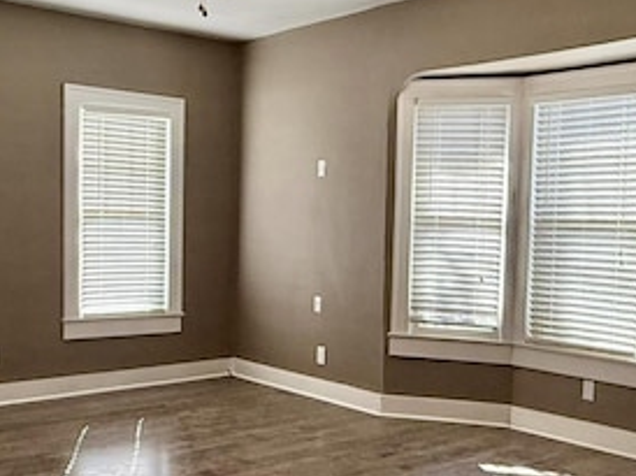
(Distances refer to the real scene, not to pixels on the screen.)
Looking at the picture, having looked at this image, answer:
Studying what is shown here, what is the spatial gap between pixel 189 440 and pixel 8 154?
2.43 metres

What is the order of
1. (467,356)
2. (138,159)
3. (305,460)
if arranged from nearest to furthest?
(305,460) < (467,356) < (138,159)

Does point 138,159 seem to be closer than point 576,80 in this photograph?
No

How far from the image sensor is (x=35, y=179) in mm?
5800

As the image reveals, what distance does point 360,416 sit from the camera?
18.0 ft

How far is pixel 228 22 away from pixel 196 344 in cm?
262

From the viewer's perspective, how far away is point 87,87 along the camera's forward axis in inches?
237

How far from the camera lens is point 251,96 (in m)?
6.75

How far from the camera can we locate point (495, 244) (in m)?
5.31

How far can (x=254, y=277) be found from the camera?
671cm

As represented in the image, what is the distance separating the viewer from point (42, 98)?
583 centimetres

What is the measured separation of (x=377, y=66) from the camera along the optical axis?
5590 millimetres

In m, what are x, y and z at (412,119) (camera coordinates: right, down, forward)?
(0.65, -0.81, 5.50)

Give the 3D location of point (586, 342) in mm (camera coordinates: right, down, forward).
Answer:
(1671, 654, 4913)

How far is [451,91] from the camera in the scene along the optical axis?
17.8ft

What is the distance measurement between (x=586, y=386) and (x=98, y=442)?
3.00m

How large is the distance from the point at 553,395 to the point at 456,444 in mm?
741

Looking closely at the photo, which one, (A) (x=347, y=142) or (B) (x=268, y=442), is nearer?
(B) (x=268, y=442)

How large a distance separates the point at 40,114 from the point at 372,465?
345cm

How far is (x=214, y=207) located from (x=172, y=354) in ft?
4.17

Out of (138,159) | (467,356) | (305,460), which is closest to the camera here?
(305,460)

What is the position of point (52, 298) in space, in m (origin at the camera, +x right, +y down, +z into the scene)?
(-1.96, 0.45, 5.89)

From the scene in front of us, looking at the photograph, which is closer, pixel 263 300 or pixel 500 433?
pixel 500 433
